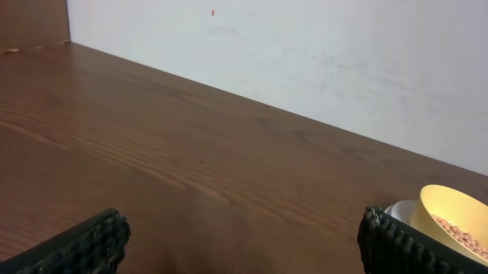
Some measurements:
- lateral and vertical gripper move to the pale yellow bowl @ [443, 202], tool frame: right by 265mm / down by 150mm
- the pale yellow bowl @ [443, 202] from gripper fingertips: 357mm
